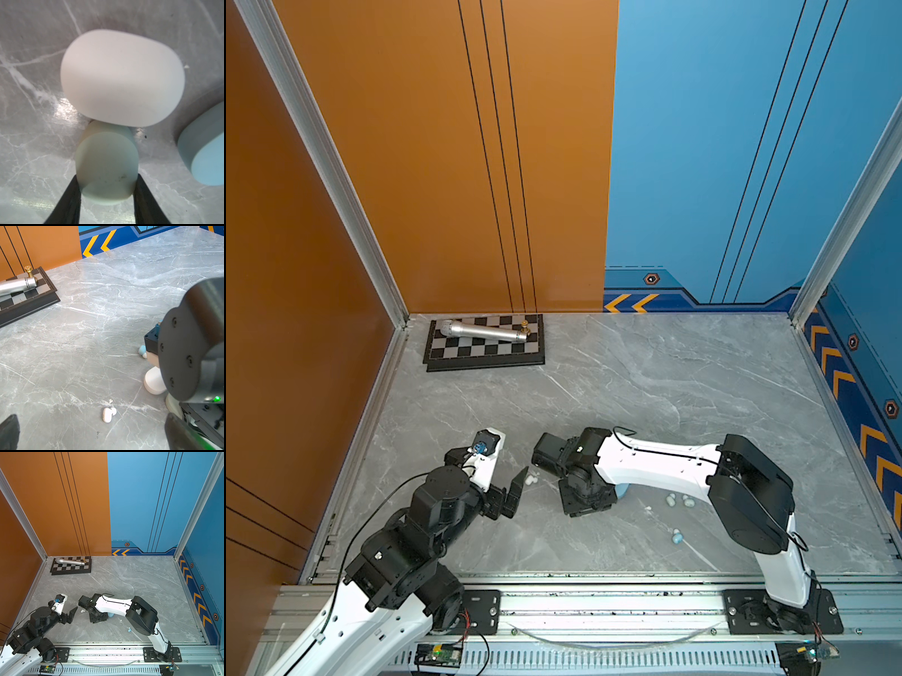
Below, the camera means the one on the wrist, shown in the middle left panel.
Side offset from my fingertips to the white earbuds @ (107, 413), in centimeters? right: 2.5 cm
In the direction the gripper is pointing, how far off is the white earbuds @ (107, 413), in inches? approx. 4.3 in
